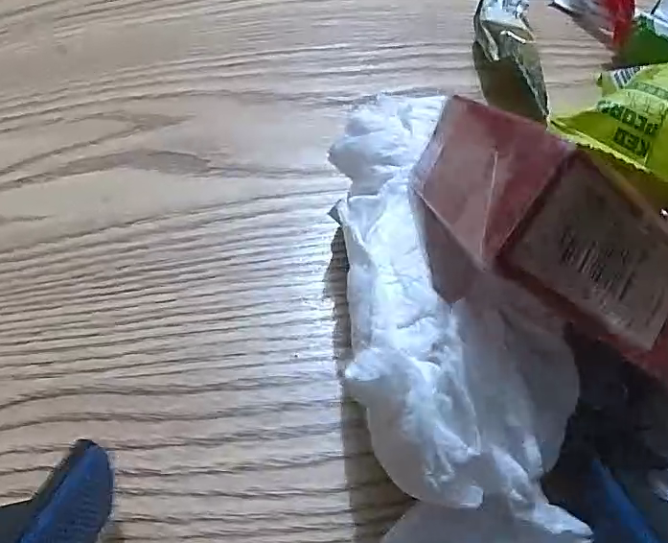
Which sits closer to the camera, the spot at 438,475 or the spot at 336,453, in this frame? Reply in plain English.
Answer: Between the spot at 438,475 and the spot at 336,453, the one more in the foreground is the spot at 438,475.
Between the spot at 364,148 and the spot at 630,275, which is at greater depth? Reply in plain English.
Answer: Of the spot at 364,148 and the spot at 630,275, the one sitting further away is the spot at 364,148.
From the camera's point of view, which is nearer: the spot at 230,116 or the spot at 553,41? Reply in plain English.
Answer: In this photo, of the spot at 230,116 and the spot at 553,41, the one closer to the camera is the spot at 230,116.
In this picture, how far from the camera is the spot at 150,67? Roughly is fine. Reply in plain English.
Answer: Measured from the camera, the spot at 150,67 is 227 millimeters away.
How far do you reckon the spot at 336,453 is from the spot at 553,41? Roughly is fine. Reply in plain English.
Answer: The straight-line distance between the spot at 336,453 and the spot at 553,41 is 207 millimeters.
